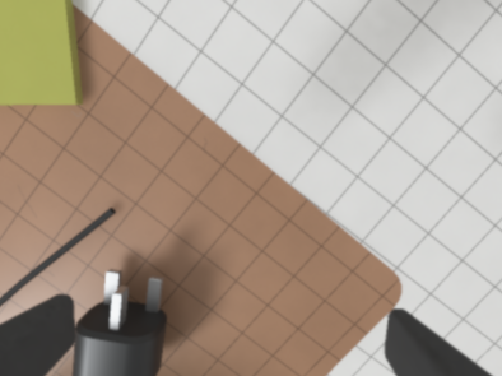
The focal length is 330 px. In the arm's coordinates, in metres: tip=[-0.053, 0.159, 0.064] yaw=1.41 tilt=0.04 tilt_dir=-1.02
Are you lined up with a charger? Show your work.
Charger: pixel (120, 340)
Where the gripper would land: (248, 244)
Error right in the picture: about -0.055 m
Error up in the picture: about -0.037 m
Picture right, in the arm's axes = (cos(yaw), sin(yaw)) = (cos(1.41), sin(1.41)) = (0.160, 0.987)
Picture up, in the arm's axes = (-sin(yaw), cos(yaw)) = (-0.987, 0.160)
Move = error right * picture right + error up * picture up = -0.055 * (0.160, 0.987) + (-0.037) * (-0.987, 0.160) = (0.028, -0.060) m
Target = tip + move = (-0.053, 0.159) + (0.028, -0.060) = (-0.025, 0.099) m
Distance to move = sqrt(0.028^2 + (-0.060)^2) = 0.066 m
Lined up (within 0.02 m)? 0.066 >= 0.02, so no
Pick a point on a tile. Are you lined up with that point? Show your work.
Tile: pixel (8, 29)
Where the gripper would land: (248, 244)
Error right in the picture: about -0.114 m
Error up in the picture: about 0.099 m
Picture right, in the arm's axes = (cos(yaw), sin(yaw)) = (cos(1.41), sin(1.41)) = (0.160, 0.987)
Picture up, in the arm's axes = (-sin(yaw), cos(yaw)) = (-0.987, 0.160)
Move = error right * picture right + error up * picture up = -0.114 * (0.160, 0.987) + 0.099 * (-0.987, 0.160) = (-0.116, -0.097) m
Target = tip + move = (-0.053, 0.159) + (-0.116, -0.097) = (-0.169, 0.062) m
Distance to move = sqrt((-0.116)^2 + (-0.097)^2) = 0.151 m
Lined up (within 0.02 m)? 0.151 >= 0.02, so no
